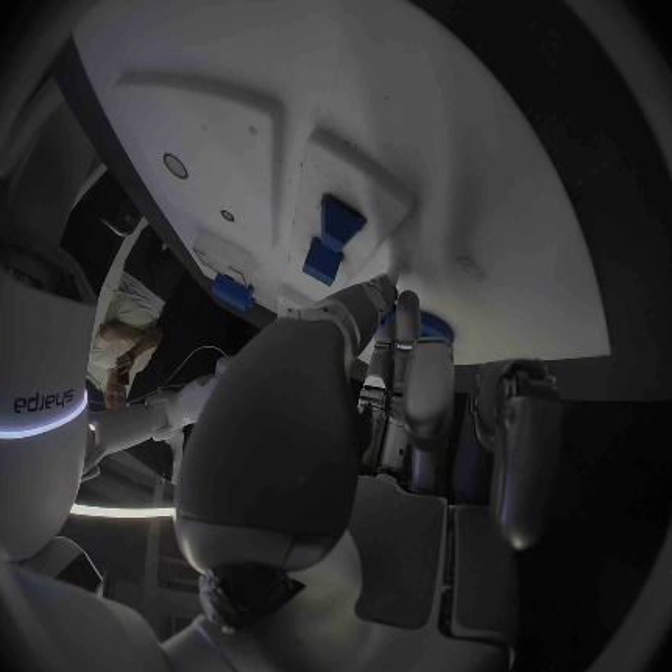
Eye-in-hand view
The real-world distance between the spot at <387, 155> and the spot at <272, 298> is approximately 28.0 cm.
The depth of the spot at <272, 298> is 32.9 cm.
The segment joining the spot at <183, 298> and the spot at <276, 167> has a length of 139.9 cm.
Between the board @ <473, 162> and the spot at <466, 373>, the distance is 23.1 cm.
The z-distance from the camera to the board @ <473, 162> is 6.3 cm.
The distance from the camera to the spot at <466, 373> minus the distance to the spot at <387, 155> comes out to 16.2 cm.
